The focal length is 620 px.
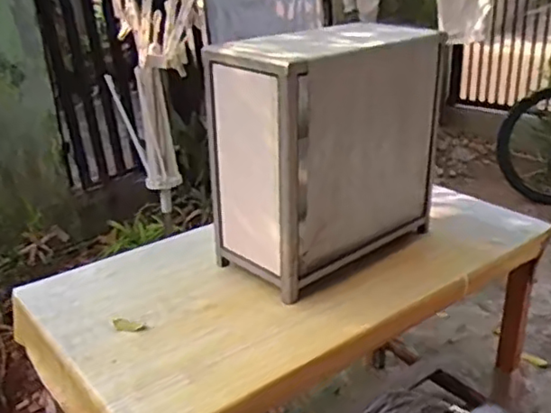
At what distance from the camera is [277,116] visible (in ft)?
3.84

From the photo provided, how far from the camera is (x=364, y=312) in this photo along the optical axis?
4.073ft

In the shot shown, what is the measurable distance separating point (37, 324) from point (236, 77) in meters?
0.65

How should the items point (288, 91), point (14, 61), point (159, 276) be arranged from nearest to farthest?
1. point (288, 91)
2. point (159, 276)
3. point (14, 61)

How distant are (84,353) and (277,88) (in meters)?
0.60

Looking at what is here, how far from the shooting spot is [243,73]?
3.792 feet

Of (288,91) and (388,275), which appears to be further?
(388,275)

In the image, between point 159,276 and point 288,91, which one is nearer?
point 288,91

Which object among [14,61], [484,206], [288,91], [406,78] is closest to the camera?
[288,91]

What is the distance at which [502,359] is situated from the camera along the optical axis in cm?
180.3

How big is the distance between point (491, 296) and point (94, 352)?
82.67 inches

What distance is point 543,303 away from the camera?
261.9cm

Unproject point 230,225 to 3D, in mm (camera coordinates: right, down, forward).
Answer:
(-101, 44, 1404)

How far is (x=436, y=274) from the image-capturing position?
138.9 centimetres

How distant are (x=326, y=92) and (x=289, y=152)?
0.449 ft

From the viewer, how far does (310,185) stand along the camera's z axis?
1.27 meters

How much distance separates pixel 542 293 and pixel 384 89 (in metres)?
1.81

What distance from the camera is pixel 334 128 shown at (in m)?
1.24

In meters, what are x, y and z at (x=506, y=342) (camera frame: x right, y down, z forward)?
(0.665, 0.391, 1.786)

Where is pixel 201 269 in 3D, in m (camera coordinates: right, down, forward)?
(-0.169, 0.144, 1.430)

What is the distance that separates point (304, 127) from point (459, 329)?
168.1 centimetres

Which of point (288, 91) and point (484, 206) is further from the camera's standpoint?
point (484, 206)

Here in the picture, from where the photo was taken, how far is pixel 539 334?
2412 millimetres
